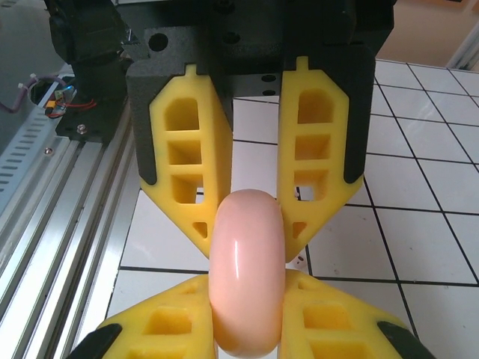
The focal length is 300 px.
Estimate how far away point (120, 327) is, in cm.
6.3
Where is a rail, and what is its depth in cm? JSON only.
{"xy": [60, 194], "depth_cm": 33.9}
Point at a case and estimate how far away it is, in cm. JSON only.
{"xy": [247, 269], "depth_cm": 7.3}
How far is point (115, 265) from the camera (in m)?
0.297
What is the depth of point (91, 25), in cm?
34.6
